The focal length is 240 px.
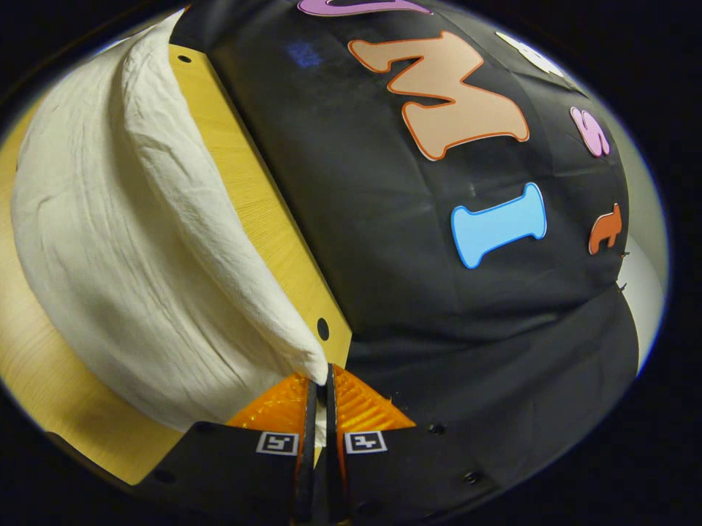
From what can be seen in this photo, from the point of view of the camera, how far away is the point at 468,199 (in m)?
0.42

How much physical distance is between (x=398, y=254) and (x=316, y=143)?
12.49 inches

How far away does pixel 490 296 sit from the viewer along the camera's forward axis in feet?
1.84

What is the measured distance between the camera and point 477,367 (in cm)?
64.0

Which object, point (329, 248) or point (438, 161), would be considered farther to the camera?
point (329, 248)

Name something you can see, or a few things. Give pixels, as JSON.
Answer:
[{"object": "trousers", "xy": [143, 241]}]

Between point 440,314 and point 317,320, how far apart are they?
0.34 metres

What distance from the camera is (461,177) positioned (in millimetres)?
403

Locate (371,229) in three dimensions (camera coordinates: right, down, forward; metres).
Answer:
(0.045, -0.080, 0.490)

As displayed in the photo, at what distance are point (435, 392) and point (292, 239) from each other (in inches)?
27.63

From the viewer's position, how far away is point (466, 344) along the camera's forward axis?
2.253ft

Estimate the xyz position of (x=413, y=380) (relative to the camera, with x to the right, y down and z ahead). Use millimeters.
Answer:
(228, 452, 689)

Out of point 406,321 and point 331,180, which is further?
point 406,321

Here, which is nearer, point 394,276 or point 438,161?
point 438,161

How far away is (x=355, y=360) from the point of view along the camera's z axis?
0.75 meters

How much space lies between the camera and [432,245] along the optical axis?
486 millimetres

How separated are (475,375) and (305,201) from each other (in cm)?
79.2

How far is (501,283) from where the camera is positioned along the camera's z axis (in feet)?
1.74
